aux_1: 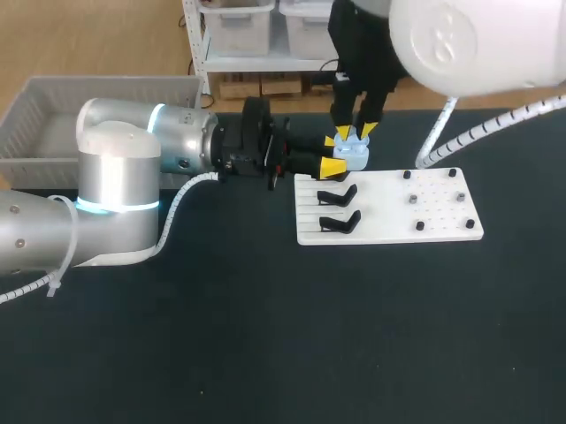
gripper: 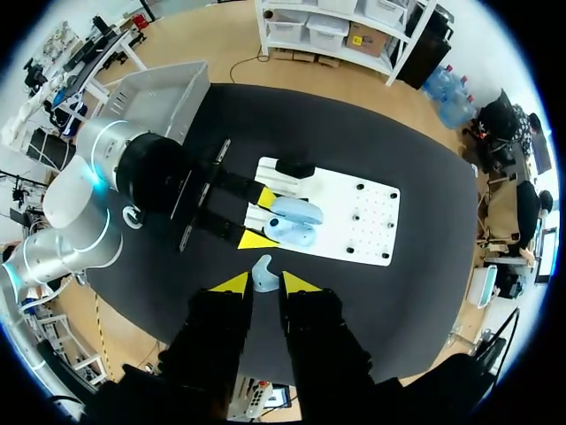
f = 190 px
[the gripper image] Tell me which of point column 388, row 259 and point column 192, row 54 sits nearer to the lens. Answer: point column 388, row 259
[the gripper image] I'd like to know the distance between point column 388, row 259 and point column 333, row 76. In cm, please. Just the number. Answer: 152.1
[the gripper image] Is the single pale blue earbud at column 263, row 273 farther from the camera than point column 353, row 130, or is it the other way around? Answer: point column 353, row 130
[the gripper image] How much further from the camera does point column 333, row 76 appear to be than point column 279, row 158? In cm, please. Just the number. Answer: 86.2
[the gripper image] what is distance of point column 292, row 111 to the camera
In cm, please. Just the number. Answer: 37.1
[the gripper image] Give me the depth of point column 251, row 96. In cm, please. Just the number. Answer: 38.3
